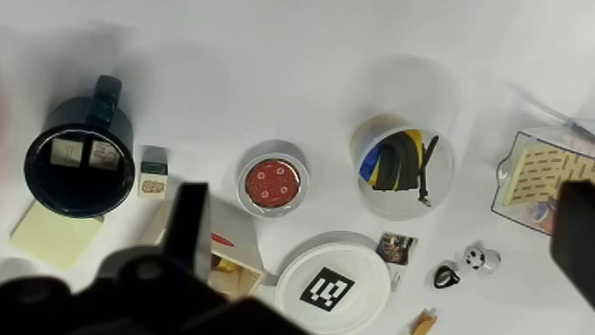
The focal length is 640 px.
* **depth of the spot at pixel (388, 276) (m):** 0.853
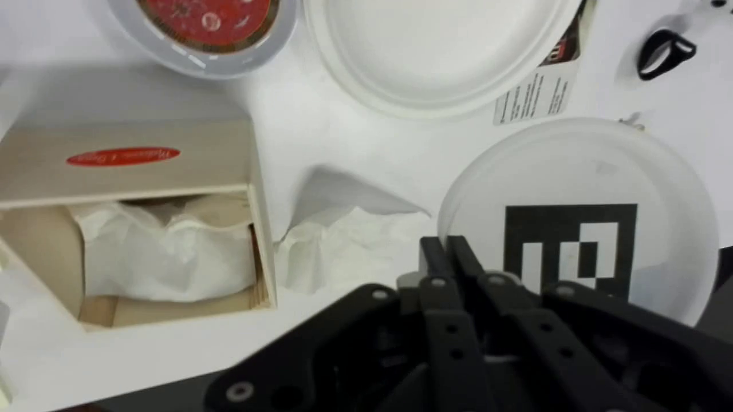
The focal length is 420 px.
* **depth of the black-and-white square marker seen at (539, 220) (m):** 0.181
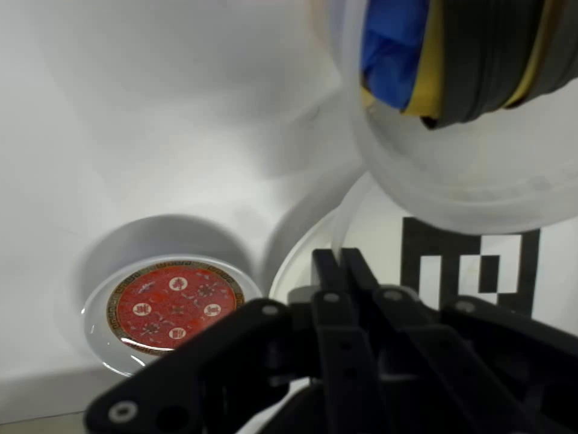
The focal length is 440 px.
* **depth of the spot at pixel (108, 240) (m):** 0.192
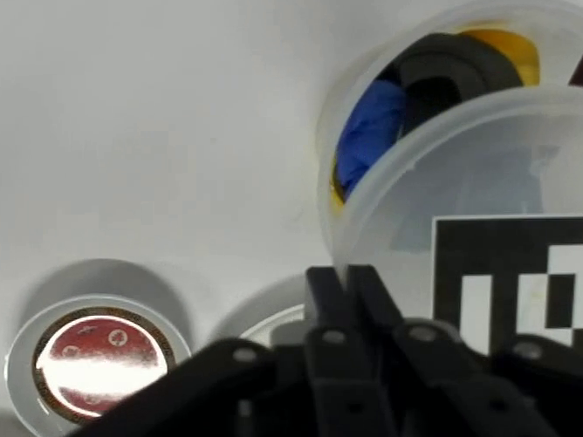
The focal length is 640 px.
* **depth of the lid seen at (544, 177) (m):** 0.185
